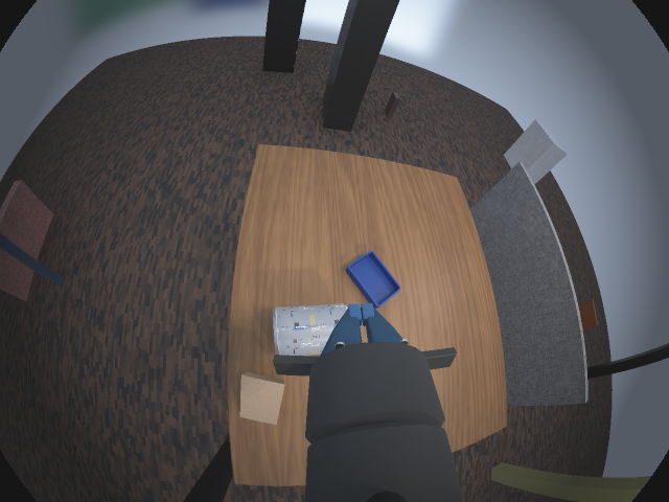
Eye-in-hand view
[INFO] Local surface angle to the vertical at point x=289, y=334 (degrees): 79
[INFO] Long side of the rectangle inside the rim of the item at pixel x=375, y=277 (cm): 8.5
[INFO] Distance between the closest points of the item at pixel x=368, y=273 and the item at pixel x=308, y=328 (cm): 5.6
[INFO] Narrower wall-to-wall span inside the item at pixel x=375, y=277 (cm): 5.5
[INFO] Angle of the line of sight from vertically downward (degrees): 28
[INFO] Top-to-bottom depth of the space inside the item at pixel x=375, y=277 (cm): 1.5
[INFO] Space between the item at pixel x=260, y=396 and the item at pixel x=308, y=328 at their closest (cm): 3.5
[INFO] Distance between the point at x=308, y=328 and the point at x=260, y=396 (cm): 12.2
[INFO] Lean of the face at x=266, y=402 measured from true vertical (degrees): 49
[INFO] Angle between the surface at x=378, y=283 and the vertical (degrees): 90
